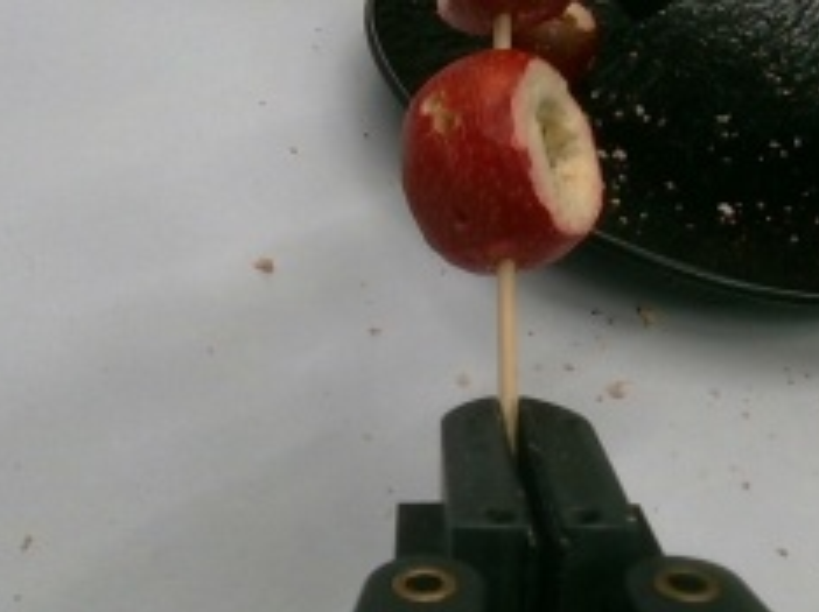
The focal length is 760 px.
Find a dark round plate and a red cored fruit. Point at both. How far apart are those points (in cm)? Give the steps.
Dark round plate: at (813, 183), depth ≈ 23.2 cm
Red cored fruit: at (505, 187), depth ≈ 8.6 cm
Gap across the image ≈ 11.9 cm
Depth gap = 23.2 − 8.6 = 14.6 cm
Straight-line distance = √(gap across the image² + depth gap²) = √(11.9² + 14.6²) = 18.8 cm
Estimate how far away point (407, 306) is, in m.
0.184
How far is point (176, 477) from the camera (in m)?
0.147
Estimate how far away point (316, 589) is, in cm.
13.8
